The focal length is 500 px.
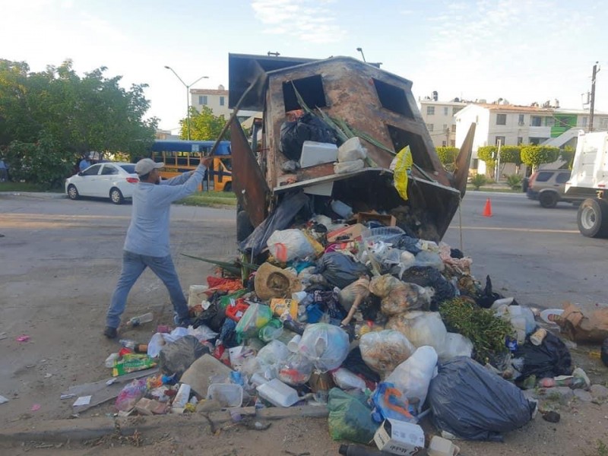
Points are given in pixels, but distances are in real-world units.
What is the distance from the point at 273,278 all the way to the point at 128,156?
22.2 m

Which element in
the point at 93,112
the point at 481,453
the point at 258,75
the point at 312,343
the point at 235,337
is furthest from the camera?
the point at 93,112

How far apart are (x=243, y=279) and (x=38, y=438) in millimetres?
2536

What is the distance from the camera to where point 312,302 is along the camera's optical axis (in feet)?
14.3

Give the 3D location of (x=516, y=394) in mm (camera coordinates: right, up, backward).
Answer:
(1319, -1036, -3135)

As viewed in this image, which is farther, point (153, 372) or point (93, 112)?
point (93, 112)

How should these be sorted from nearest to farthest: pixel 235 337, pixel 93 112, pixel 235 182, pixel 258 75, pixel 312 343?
pixel 312 343
pixel 235 337
pixel 235 182
pixel 258 75
pixel 93 112

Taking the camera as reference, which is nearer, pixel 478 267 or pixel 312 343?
pixel 312 343

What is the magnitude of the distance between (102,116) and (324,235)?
62.5ft

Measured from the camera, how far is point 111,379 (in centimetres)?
378

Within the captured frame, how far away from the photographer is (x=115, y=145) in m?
22.4

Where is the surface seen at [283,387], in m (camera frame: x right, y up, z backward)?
(-0.14, -1.10, -3.46)

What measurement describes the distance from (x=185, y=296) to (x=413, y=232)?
2.80m

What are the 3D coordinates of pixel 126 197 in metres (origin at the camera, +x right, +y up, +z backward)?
(-5.87, 1.02, -16.69)

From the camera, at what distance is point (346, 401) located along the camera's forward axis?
309cm

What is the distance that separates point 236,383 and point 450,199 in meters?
3.71

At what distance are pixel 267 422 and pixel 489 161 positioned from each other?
44759 millimetres

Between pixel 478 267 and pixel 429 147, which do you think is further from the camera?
pixel 478 267

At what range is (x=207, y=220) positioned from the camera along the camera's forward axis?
1270 cm

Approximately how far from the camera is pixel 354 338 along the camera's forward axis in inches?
154

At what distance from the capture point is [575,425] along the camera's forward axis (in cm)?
320

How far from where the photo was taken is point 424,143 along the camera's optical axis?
6633 mm

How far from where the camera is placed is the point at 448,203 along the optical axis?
6164 mm
